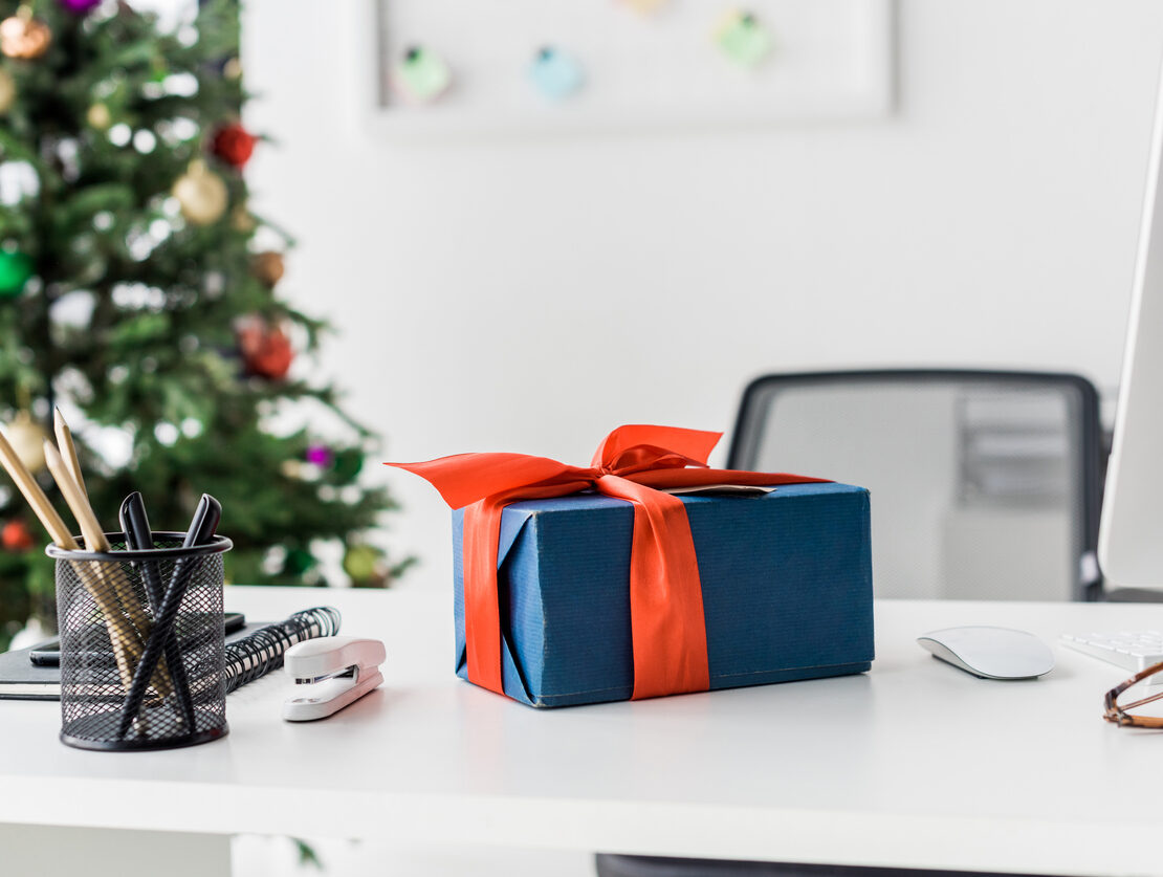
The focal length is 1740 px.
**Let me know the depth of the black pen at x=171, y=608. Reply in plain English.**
About 0.795 metres.

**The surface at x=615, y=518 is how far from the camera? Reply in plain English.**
Approximately 0.875 metres.

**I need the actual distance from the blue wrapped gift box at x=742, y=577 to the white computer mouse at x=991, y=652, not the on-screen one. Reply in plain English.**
Just about 0.151 metres.

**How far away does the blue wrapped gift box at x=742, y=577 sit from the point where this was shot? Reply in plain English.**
Depth: 0.902 metres.

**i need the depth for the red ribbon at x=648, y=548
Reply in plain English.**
The red ribbon at x=648, y=548 sits about 0.881 metres away.

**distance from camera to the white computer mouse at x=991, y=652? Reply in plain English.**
The white computer mouse at x=991, y=652 sits about 0.943 metres away.

